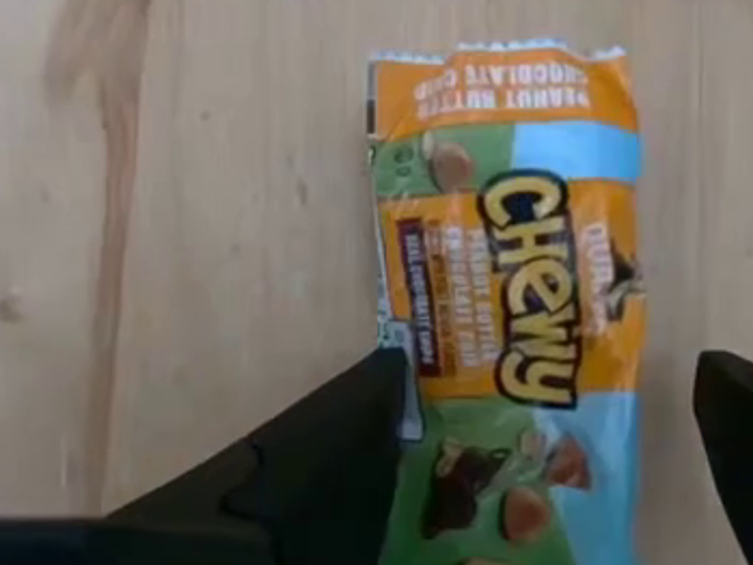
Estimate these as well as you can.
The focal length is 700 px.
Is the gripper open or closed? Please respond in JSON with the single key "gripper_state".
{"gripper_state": "open"}
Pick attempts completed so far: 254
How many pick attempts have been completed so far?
A total of 254 pick attempts have been completed so far.
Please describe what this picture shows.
The picture shows a wrapped chewy snack bar in colourful packaging lying on a light wooden surface, with the dark fingers of a gripper on either side of it.
What left-right shift would put the TCP in line with the green-and-orange bar at x=503, y=415? Use cm.
left 0.8
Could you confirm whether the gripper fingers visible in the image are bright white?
No, the visible gripper fingers are black.
